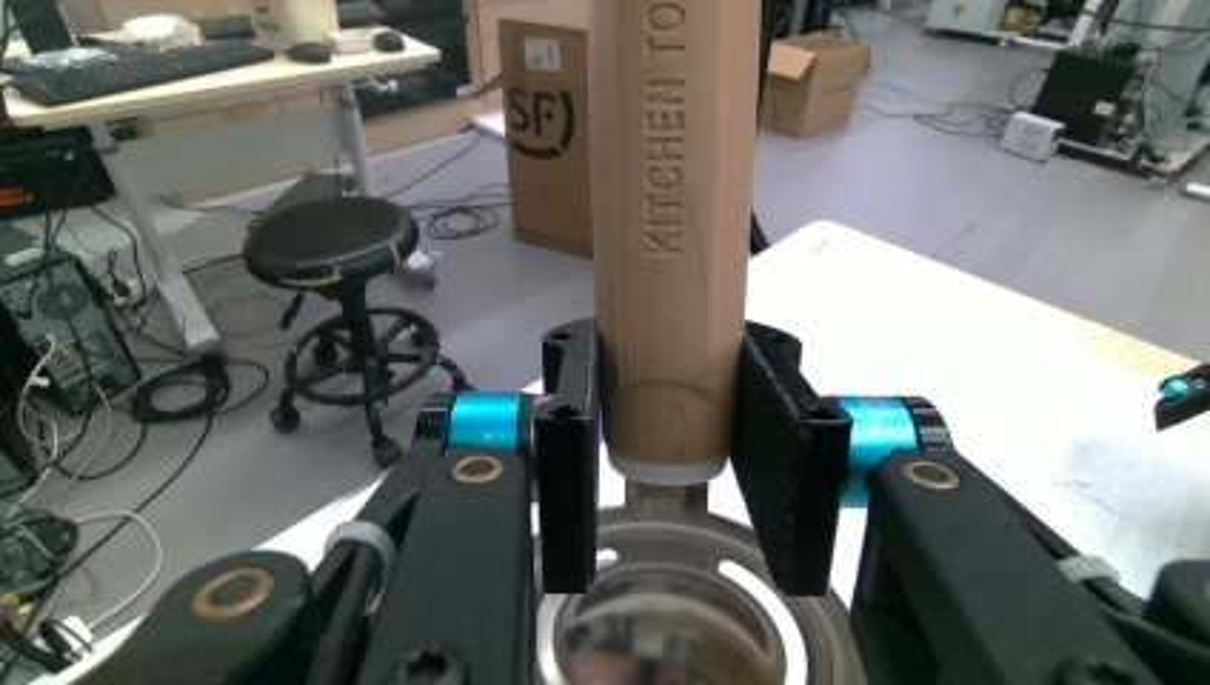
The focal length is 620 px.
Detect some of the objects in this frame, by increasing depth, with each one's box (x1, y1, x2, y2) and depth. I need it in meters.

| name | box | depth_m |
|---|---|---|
| white desk | [265, 223, 1210, 602] | 0.538 |
| black round stool | [243, 197, 468, 465] | 1.115 |
| black keyboard | [11, 40, 274, 106] | 1.183 |
| computer tower | [0, 388, 37, 497] | 1.189 |
| computer tower | [0, 223, 140, 414] | 1.241 |
| black computer mouse | [285, 43, 331, 63] | 1.364 |
| black computer mouse | [374, 31, 405, 51] | 1.453 |
| white desk | [6, 37, 439, 354] | 1.563 |
| cardboard box | [499, 20, 591, 257] | 1.703 |
| computer tower | [0, 123, 114, 220] | 1.994 |
| computer tower | [1030, 49, 1136, 148] | 2.774 |
| cardboard box | [759, 31, 873, 137] | 2.836 |
| white power adapter box | [999, 111, 1064, 163] | 2.868 |

